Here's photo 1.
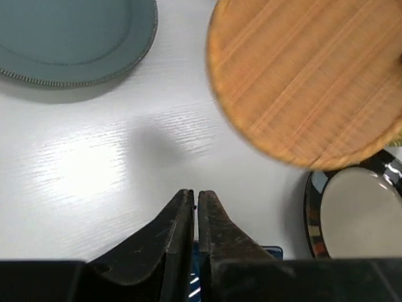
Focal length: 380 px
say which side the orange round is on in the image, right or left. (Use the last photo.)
right

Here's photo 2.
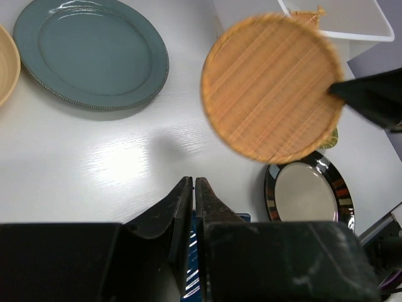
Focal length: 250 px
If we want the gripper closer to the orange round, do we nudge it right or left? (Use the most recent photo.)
right

